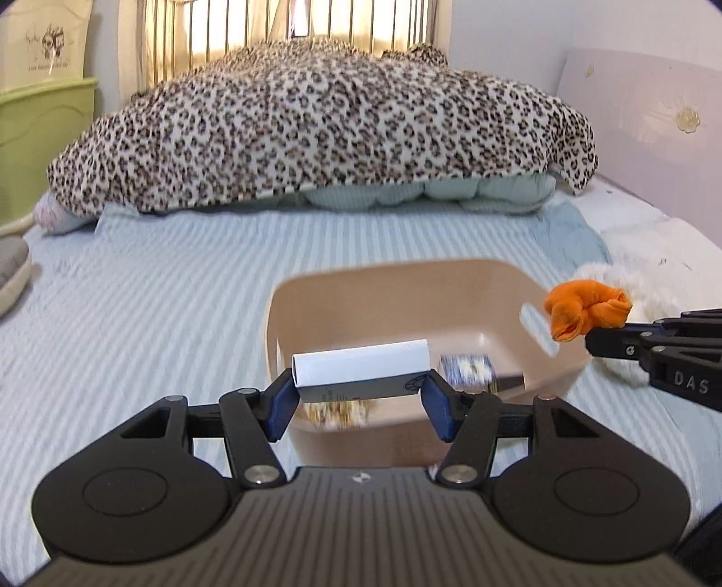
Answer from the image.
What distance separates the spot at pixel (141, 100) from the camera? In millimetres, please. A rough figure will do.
634 mm
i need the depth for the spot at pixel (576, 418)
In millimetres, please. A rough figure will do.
75 mm
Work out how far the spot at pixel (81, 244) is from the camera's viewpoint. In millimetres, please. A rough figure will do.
577 mm
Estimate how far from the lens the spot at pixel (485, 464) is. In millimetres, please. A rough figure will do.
62 mm
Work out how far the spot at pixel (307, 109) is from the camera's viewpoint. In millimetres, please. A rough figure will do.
627 mm
